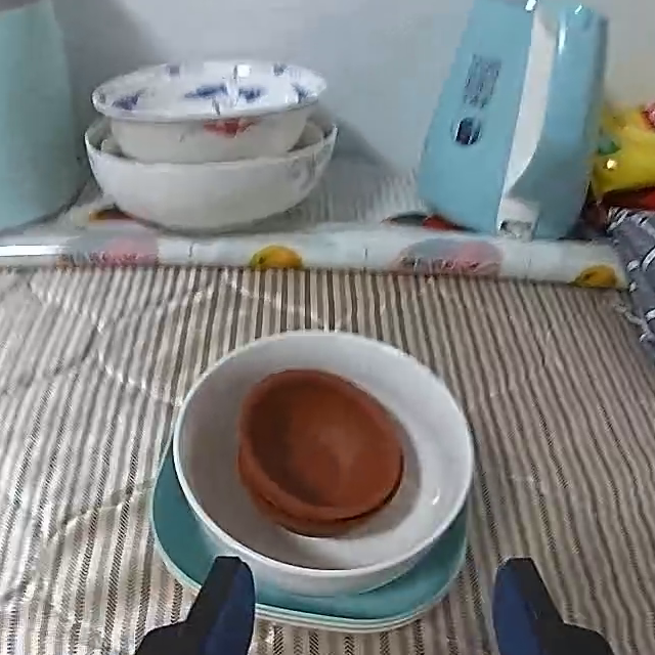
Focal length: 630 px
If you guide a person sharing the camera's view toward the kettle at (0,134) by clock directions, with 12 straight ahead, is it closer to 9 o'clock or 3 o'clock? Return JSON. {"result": "9 o'clock"}
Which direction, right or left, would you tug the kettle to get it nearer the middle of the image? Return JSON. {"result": "right"}
